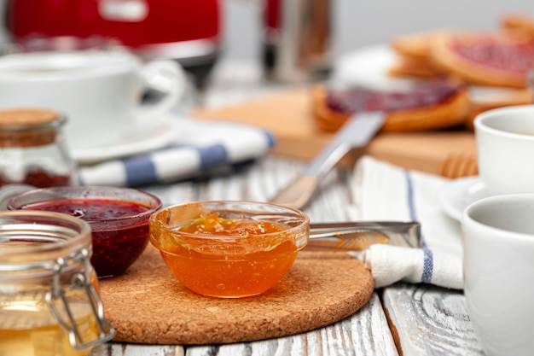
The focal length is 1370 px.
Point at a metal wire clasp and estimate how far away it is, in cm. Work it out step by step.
Location: (66, 307)
Edges: (64, 258), (90, 347)
Apparent size = sqrt((90 - 64)**2 + (347 - 258)**2) = 93 px
Physical size ~ 4.9 cm
Distance from the camera = focal length * physical size / apparent size = 1370 * 4.9 / 93 = 72.2 cm
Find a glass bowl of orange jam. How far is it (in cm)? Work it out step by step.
Location: (229, 245)
Edges: (153, 243), (306, 243)
Apparent size = 306 - 153 = 153 px
Physical size ~ 9.0 cm
Distance from the camera = focal length * physical size / apparent size = 1370 * 9.0 / 153 = 80.6 cm
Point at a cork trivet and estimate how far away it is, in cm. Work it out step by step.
Location: (233, 319)
Edges: (105, 312), (371, 291)
Apparent size = sqrt((371 - 105)**2 + (312 - 291)**2) = 267 px
Physical size ~ 15.6 cm
Distance from the camera = focal length * physical size / apparent size = 1370 * 15.6 / 267 = 80.0 cm
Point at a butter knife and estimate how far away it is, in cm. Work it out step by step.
Location: (330, 158)
Edges: (281, 204), (381, 112)
Apparent size = sqrt((381 - 281)**2 + (204 - 112)**2) = 136 px
Physical size ~ 11.1 cm
Distance from the camera = focal length * physical size / apparent size = 1370 * 11.1 / 136 = 111.8 cm
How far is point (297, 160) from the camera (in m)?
1.250
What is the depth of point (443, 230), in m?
0.950
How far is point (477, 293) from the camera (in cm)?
74.2
